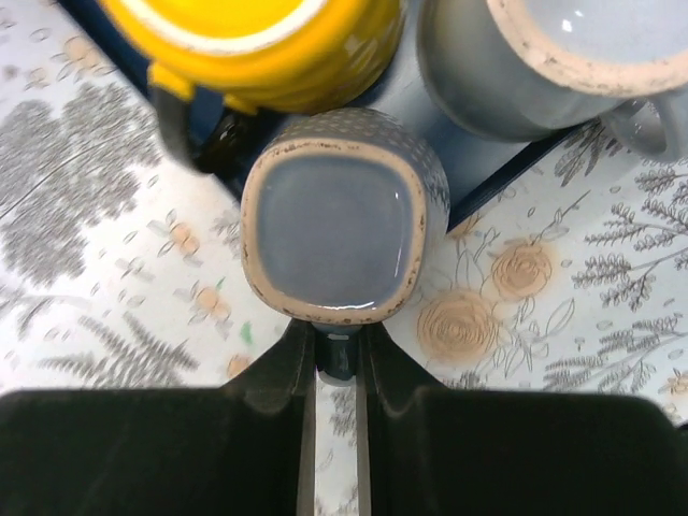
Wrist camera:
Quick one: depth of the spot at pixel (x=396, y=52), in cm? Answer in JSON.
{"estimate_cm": 17.7}
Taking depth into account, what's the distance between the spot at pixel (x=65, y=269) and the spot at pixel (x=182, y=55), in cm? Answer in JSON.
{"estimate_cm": 17.1}
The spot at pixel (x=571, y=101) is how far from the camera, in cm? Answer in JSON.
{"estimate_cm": 11.1}
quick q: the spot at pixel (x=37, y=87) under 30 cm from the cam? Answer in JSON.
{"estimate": true}
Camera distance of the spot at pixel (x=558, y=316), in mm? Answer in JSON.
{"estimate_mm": 201}
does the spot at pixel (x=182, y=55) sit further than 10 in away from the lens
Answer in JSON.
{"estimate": false}
